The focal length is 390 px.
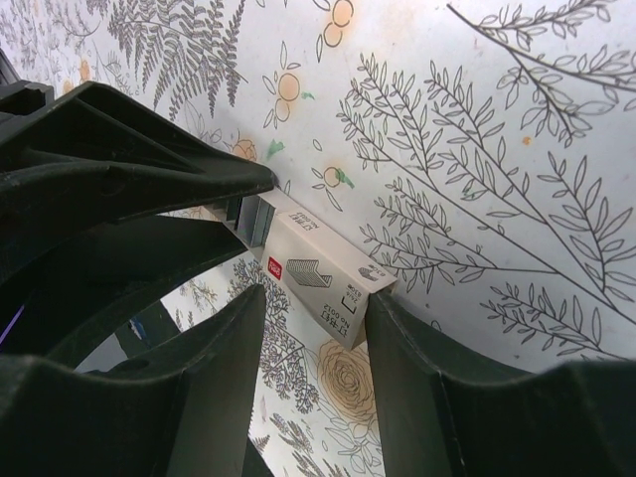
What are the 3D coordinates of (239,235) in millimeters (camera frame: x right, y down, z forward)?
(-37, -4, 184)

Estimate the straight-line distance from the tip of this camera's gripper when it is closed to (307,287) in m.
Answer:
0.007

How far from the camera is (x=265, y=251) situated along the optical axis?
0.555ft

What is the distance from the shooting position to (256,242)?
0.584 feet

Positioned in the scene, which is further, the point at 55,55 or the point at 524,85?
the point at 55,55

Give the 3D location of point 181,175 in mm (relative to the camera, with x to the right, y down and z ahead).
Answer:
(-47, -23, 133)

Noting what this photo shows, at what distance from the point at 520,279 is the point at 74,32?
37.8 centimetres

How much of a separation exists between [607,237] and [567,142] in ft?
0.09

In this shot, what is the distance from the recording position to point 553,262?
10.7 cm

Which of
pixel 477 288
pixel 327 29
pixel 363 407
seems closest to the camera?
pixel 477 288

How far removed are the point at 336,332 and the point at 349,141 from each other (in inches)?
2.86

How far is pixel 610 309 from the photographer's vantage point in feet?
0.33

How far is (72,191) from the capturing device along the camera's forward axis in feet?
0.33

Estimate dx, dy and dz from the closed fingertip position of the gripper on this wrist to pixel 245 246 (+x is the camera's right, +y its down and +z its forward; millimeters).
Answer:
(-32, -17, 33)

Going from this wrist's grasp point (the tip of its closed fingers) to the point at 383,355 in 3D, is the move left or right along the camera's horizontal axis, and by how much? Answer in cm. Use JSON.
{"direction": "right", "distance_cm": 1.9}

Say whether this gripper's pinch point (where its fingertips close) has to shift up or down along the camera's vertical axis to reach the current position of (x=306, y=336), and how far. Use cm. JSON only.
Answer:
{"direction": "down", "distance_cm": 2.5}

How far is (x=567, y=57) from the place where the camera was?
9.6 centimetres

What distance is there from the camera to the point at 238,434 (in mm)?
103

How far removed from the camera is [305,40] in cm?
15.2

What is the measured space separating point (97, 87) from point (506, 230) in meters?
0.15

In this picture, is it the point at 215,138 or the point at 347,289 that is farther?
the point at 215,138

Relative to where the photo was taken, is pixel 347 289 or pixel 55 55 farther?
pixel 55 55

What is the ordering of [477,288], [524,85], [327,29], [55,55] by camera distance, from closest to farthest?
[524,85] → [477,288] → [327,29] → [55,55]

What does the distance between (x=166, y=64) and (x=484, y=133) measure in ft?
0.63

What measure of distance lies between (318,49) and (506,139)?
3.12 inches

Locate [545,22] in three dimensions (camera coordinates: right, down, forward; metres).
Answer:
(0.057, -0.056, 0.097)

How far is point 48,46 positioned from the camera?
1.207 feet
